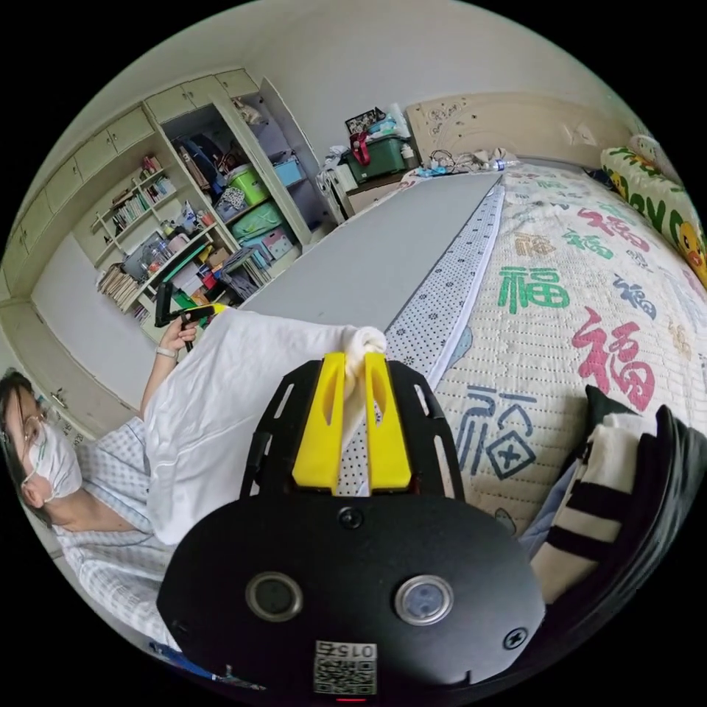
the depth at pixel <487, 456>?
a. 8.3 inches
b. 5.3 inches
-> b. 5.3 inches
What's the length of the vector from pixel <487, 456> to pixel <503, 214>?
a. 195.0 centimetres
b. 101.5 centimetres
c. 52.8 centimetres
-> c. 52.8 centimetres
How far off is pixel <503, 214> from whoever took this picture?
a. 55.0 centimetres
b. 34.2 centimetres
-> b. 34.2 centimetres
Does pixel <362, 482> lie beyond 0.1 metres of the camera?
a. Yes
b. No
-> a. Yes
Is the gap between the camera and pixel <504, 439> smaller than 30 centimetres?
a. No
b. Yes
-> b. Yes
